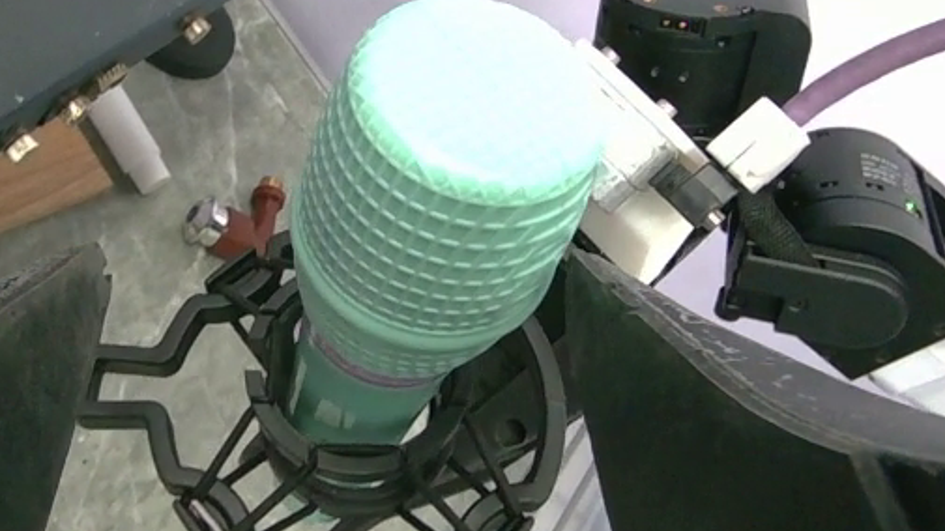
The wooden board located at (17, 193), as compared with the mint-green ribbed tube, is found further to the left in the image.
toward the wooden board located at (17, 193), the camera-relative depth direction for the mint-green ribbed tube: farther
